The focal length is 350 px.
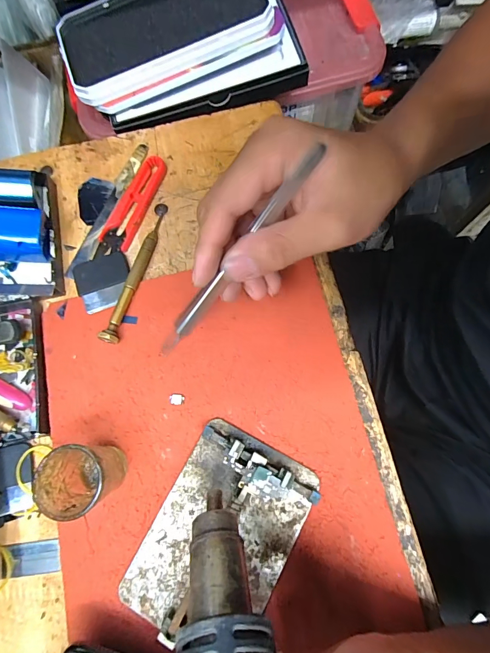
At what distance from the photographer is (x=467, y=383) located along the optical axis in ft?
1.162

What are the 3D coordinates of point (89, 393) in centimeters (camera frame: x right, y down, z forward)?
(-10.8, 4.7, 24.2)

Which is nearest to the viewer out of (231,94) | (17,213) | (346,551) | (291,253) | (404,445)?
(291,253)

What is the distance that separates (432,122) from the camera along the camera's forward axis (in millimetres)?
209

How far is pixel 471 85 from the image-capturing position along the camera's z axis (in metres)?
0.233

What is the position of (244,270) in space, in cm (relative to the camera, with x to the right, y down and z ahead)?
(0.0, -3.0, 18.8)

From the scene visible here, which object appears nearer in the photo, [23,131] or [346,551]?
[346,551]

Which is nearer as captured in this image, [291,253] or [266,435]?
[291,253]

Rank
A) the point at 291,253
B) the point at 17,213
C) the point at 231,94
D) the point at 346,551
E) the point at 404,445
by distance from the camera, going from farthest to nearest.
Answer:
the point at 404,445 > the point at 231,94 > the point at 17,213 > the point at 346,551 > the point at 291,253

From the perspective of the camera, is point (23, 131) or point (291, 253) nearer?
point (291, 253)

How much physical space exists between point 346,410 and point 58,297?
0.225 meters

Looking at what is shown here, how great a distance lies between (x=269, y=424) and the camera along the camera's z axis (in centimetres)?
23.1

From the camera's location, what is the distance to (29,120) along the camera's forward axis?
0.399 m

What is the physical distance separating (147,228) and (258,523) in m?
0.225

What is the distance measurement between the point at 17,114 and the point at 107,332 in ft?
1.072

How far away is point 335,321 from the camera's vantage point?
252 mm

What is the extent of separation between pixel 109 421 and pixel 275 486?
11.8 cm

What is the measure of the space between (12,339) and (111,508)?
133 mm

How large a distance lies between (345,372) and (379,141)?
14.2 cm

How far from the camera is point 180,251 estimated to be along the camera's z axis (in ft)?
0.890

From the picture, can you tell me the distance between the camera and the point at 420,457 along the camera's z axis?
1.170 feet

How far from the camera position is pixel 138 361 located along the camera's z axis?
24.6 cm

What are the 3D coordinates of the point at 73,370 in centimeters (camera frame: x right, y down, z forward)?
(-12.1, 3.1, 24.6)
